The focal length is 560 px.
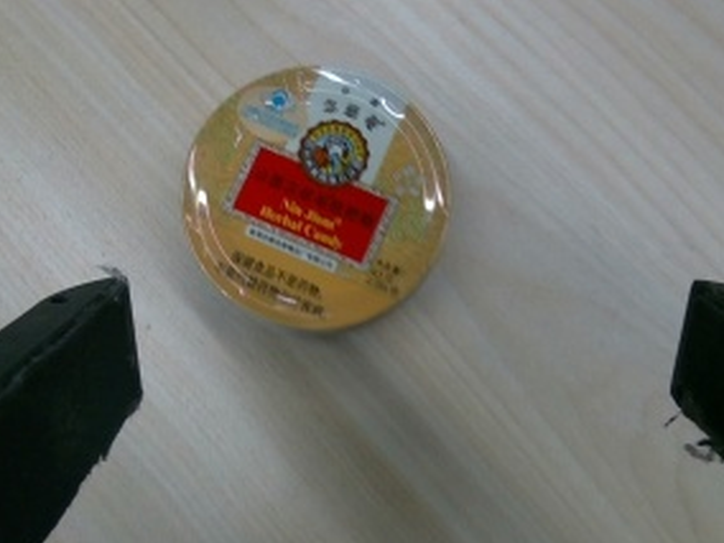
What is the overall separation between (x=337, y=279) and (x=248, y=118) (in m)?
0.05

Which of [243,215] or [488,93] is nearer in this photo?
[243,215]

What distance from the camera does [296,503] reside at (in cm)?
15.5

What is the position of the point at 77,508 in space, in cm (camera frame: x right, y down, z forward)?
(-7.8, 6.5, 15.2)

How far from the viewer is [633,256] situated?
16.7cm

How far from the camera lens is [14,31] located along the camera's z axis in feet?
0.55

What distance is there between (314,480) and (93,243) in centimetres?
9.4

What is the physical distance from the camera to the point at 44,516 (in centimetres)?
6.7

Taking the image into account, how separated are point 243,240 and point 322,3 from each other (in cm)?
8.5

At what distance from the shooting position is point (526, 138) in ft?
0.56

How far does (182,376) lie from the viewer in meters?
0.16

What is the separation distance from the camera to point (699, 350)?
85 millimetres

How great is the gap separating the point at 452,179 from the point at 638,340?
2.85 inches

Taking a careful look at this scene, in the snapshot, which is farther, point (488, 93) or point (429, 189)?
point (488, 93)

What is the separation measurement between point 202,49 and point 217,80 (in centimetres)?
1.1

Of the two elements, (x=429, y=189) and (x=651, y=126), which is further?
(x=651, y=126)

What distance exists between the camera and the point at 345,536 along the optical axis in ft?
0.51

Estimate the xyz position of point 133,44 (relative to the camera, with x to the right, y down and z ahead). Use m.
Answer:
(-0.071, -0.070, 0.168)

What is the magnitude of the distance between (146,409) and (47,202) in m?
0.07

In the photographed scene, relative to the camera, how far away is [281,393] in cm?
15.8

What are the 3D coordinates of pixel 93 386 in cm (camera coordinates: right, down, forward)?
(-3.7, 1.6, 7.6)
